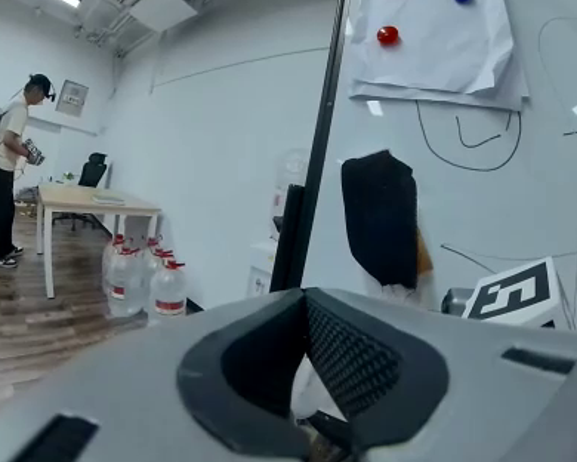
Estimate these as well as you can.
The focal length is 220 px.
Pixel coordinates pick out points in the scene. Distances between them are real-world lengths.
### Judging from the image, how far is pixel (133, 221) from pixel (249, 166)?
148 centimeters

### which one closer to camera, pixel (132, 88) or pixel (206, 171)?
pixel (206, 171)

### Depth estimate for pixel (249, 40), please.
141 centimeters

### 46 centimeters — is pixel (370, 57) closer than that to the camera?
yes

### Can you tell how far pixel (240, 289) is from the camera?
154 centimeters

